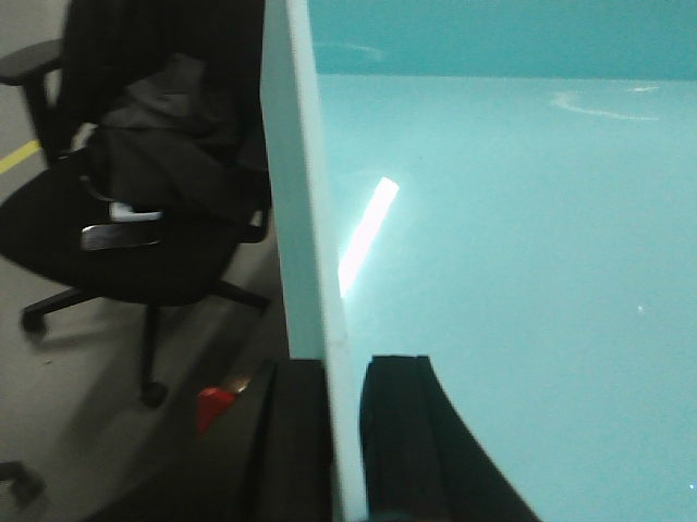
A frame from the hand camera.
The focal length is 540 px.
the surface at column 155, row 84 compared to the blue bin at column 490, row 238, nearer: the blue bin at column 490, row 238
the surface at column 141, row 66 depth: 105.1 centimeters
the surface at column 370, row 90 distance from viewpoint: 24.5 centimeters
